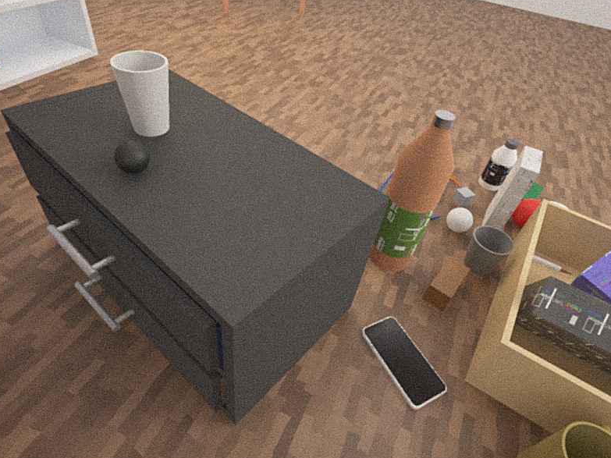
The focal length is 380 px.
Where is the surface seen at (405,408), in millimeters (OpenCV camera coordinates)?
(147, 264, 559)

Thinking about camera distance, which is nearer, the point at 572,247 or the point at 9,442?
the point at 9,442

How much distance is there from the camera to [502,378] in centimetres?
55.4

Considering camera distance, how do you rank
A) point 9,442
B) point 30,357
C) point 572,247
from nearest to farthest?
point 9,442 < point 30,357 < point 572,247

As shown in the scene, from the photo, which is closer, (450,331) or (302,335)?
(302,335)

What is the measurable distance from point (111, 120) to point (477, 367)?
65.4 centimetres

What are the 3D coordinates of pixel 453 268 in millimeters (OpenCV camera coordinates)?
(277, 75, 713)

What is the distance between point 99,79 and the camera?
1166 mm

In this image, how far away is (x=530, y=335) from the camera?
0.675m

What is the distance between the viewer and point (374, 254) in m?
0.746

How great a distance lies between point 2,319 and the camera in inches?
22.92

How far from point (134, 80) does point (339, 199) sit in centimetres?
29.6

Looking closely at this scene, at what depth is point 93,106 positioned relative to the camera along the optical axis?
0.577m

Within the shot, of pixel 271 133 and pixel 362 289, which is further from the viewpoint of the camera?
pixel 362 289

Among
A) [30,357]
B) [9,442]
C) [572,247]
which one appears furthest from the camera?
[572,247]

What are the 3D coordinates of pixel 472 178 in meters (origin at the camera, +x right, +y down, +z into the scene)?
(0.446, -0.135, 1.018)

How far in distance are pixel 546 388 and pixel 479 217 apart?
462 mm

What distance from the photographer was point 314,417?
0.534 m

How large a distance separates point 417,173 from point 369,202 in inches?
5.74

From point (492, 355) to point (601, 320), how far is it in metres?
0.155

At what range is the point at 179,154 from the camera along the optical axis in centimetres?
51.7

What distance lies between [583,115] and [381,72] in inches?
29.55

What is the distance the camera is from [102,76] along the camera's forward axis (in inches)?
46.41
